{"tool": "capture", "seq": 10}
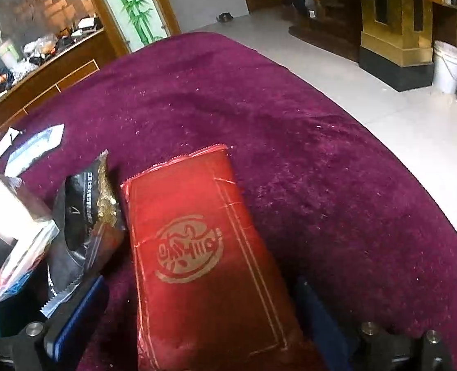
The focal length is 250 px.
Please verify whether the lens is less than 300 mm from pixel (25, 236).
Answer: Yes.
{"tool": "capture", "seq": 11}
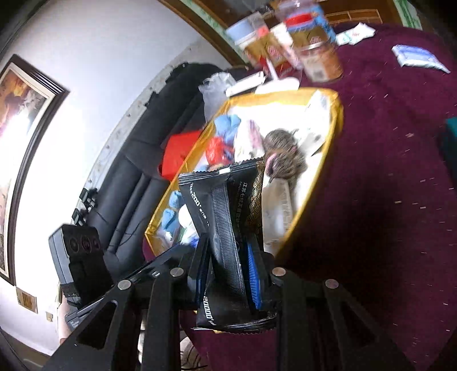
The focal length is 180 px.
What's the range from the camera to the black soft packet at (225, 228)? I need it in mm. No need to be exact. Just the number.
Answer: 104
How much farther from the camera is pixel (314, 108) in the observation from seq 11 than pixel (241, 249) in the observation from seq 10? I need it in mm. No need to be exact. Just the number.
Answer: 63
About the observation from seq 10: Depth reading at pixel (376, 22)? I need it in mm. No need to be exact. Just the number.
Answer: 1292
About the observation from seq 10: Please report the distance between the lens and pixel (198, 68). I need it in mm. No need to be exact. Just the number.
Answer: 334
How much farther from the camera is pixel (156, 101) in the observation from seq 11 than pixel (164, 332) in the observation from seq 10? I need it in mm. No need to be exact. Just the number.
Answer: 1007
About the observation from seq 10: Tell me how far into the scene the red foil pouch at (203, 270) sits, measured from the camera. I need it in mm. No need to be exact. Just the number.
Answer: 108
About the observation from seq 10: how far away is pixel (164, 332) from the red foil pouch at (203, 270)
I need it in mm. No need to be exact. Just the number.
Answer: 33
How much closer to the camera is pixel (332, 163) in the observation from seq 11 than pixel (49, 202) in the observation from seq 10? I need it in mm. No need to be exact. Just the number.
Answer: 33
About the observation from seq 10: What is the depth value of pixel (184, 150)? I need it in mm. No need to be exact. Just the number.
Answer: 210
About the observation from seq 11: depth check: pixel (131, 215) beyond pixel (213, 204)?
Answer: Yes.
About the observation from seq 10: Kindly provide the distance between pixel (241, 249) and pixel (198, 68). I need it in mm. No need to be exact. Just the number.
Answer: 301
